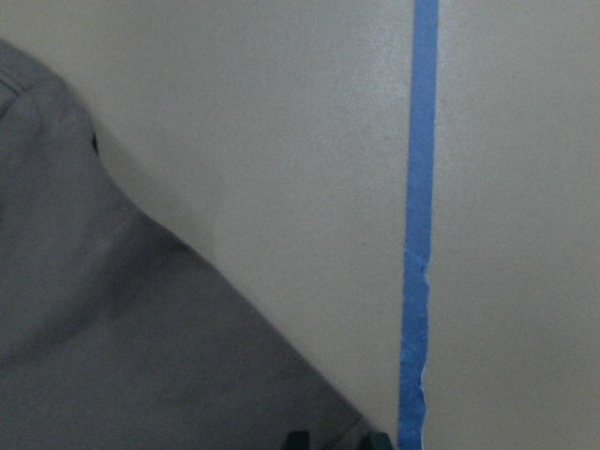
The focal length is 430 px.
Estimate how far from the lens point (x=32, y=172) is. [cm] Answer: Maybe 18.0 cm.
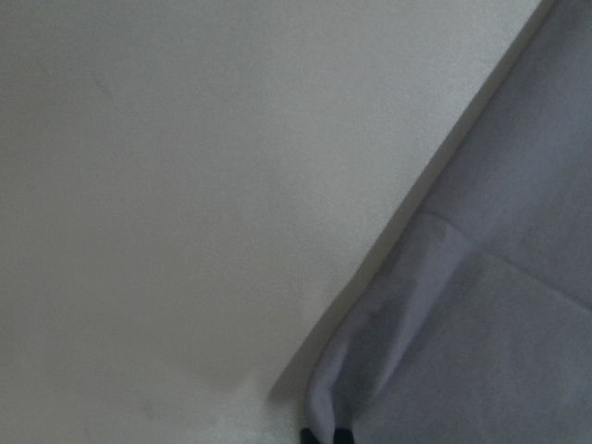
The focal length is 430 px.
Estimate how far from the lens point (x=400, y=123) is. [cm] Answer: Maybe 15.8 cm.
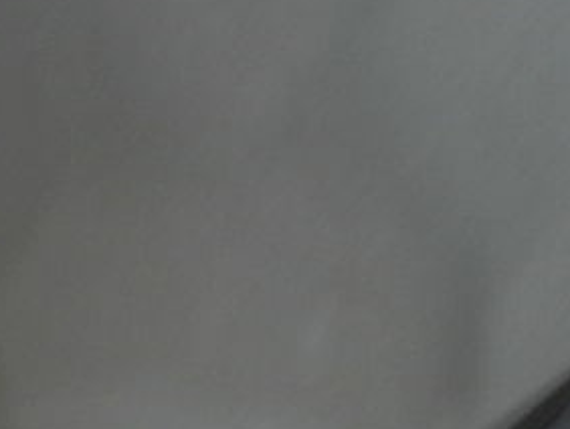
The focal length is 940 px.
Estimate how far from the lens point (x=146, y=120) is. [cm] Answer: Maybe 17.4 cm.
